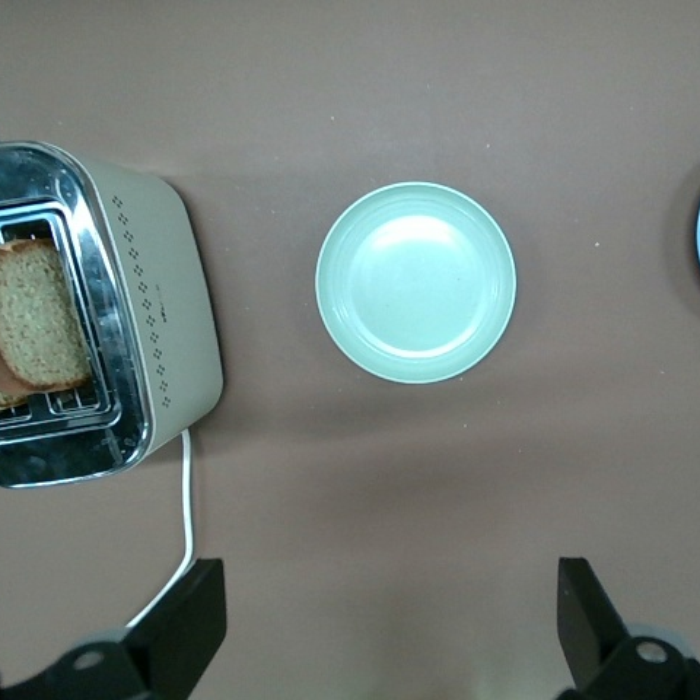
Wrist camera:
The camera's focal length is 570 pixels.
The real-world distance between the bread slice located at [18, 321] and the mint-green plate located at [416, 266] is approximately 33.7 cm.
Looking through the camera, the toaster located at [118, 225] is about 42.0 cm away.
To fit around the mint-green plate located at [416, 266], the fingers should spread 19.8 cm.
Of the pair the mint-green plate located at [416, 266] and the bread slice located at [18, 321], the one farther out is the mint-green plate.
